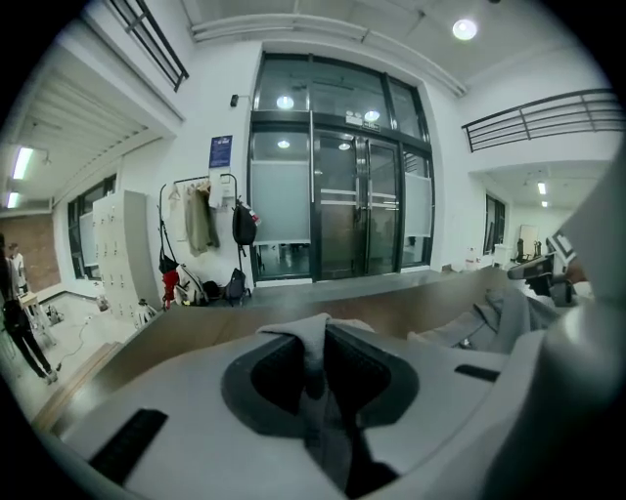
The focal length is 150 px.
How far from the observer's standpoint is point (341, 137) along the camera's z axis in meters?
1.983

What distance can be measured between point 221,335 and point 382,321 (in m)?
0.274

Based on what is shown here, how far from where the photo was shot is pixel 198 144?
1.370 metres

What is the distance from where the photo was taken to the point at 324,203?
7.088 feet

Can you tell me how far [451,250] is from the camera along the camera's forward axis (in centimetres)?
247.7

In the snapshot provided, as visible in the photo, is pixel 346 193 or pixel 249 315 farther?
pixel 346 193

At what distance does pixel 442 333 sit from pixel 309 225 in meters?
2.067

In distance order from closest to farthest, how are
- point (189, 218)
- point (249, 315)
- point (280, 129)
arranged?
1. point (249, 315)
2. point (189, 218)
3. point (280, 129)

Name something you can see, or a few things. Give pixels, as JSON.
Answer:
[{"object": "shirt", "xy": [299, 328]}]

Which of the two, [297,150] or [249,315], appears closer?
[249,315]

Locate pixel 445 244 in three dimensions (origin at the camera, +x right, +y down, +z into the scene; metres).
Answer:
(2.608, -0.148, 2.418)

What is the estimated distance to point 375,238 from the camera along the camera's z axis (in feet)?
7.982

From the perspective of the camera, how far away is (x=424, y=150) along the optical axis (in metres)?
2.252

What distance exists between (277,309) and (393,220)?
268.8 centimetres

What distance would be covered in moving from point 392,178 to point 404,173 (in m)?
0.260

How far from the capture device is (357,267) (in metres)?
2.475

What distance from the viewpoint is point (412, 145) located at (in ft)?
7.089

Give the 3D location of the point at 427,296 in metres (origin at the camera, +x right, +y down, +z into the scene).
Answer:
(0.268, 0.107, 0.297)
